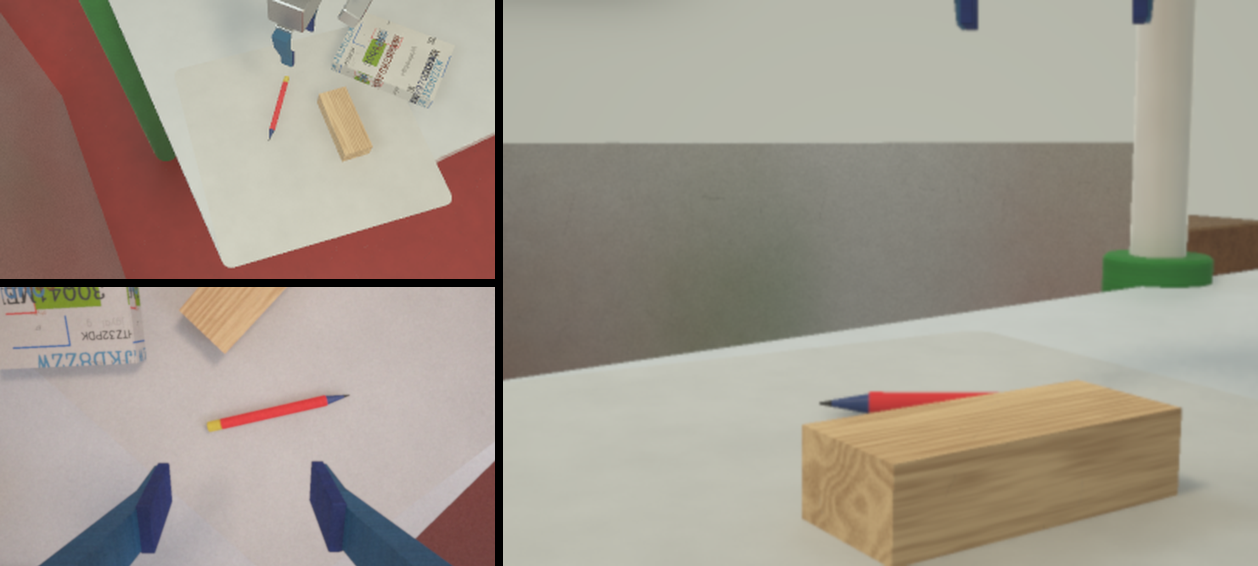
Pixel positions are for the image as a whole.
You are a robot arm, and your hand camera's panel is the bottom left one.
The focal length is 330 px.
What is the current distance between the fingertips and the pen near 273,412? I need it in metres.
Around 0.158 m.

